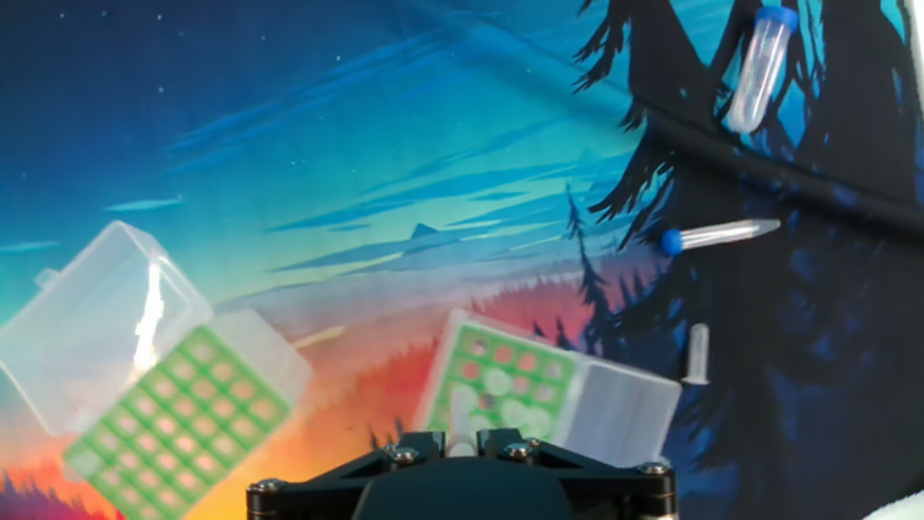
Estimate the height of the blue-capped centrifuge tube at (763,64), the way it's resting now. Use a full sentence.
The blue-capped centrifuge tube at (763,64) stands 2.2 centimeters high.
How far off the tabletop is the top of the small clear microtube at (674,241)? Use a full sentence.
Measured up from the tabletop, the highest point of the small clear microtube at (674,241) is at 1.6 centimeters.
